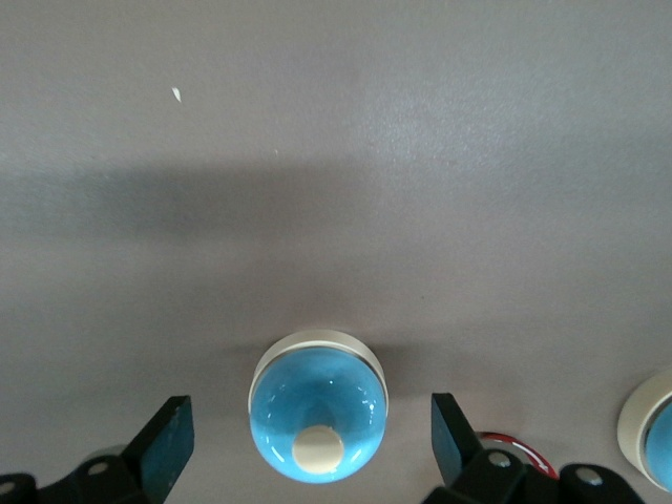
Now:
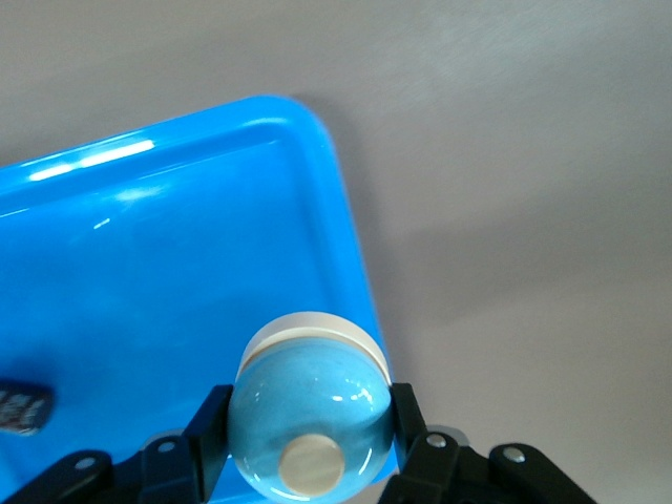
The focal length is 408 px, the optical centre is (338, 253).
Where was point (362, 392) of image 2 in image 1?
moved
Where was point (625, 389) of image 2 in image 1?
out of view
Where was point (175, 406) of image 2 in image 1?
out of view
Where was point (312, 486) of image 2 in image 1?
moved
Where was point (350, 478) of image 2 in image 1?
moved
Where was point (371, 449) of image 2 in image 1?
moved
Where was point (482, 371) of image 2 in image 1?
out of view
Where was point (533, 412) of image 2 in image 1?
out of view
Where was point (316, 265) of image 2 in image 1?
out of view
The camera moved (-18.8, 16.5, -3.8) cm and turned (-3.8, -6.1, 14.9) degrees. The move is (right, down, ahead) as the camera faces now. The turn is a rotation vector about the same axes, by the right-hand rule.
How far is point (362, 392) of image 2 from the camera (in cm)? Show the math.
Same point in image 1: it moved, so can't triangulate
Estimated depth ~ 13.0 cm
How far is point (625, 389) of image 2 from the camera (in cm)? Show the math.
Same point in image 1: out of view, so can't triangulate
Estimated depth ~ 29.4 cm
